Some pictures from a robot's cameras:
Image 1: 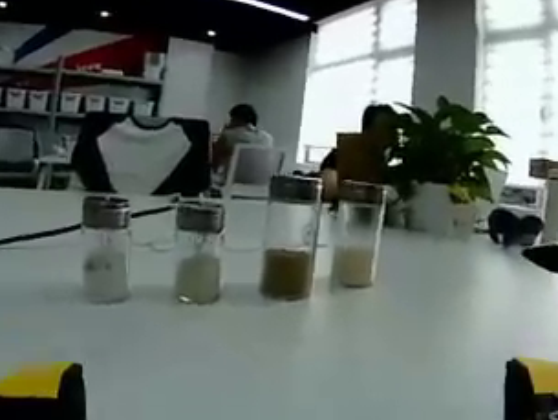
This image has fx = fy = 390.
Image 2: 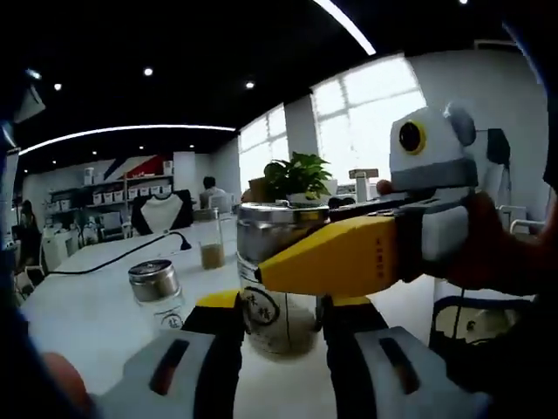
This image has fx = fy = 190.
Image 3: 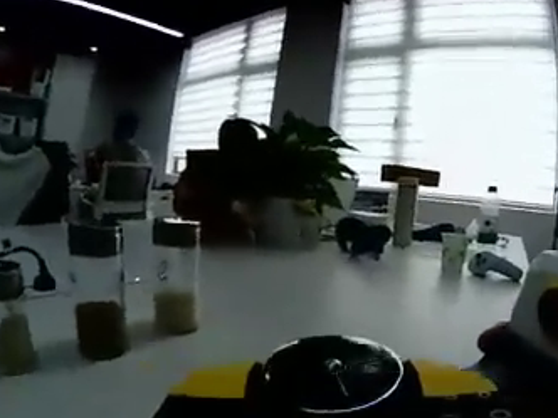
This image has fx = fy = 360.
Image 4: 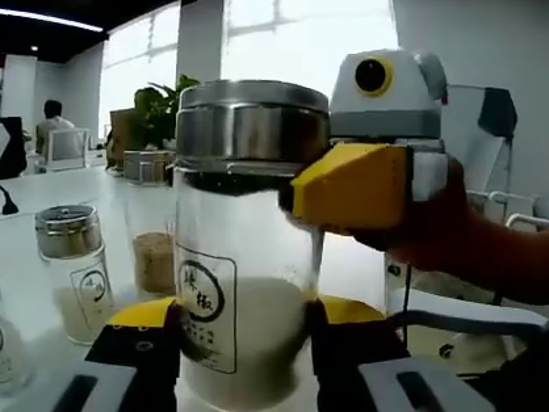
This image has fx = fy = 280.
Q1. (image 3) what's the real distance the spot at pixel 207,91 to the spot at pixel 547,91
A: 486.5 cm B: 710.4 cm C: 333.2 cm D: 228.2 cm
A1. C

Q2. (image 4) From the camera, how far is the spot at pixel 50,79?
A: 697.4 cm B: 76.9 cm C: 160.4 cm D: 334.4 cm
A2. D

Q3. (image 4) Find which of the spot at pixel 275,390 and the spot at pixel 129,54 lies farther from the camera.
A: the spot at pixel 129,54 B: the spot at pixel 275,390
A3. A

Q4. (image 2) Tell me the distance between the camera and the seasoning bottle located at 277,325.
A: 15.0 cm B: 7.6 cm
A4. B

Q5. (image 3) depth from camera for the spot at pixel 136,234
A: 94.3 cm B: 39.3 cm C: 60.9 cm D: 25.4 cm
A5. A

